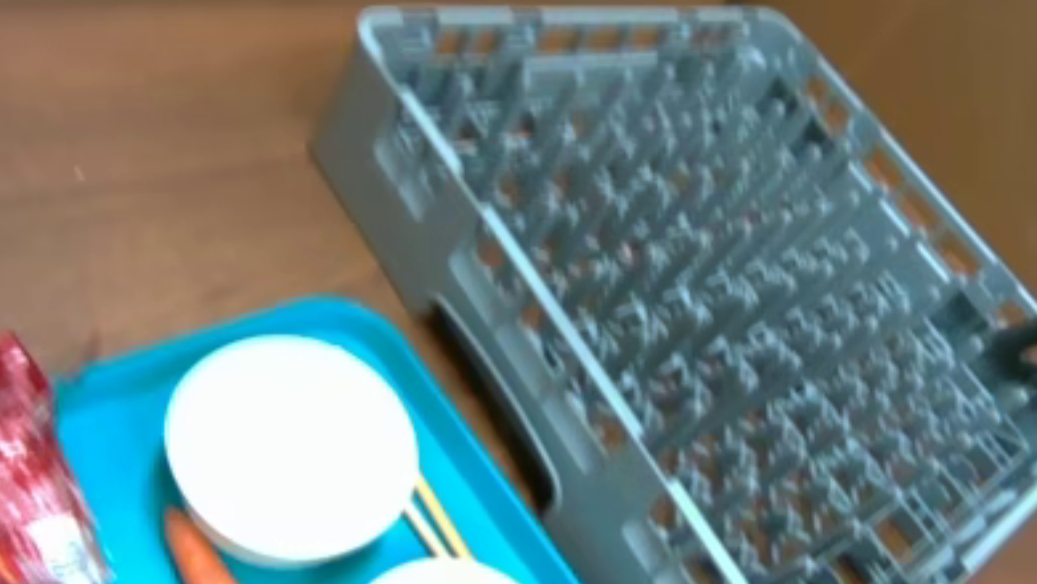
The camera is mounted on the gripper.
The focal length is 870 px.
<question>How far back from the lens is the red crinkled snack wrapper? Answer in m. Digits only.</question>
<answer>0.38</answer>
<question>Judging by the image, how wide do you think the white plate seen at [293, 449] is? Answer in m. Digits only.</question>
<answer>0.12</answer>
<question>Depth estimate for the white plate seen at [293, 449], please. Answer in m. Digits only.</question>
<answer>0.43</answer>
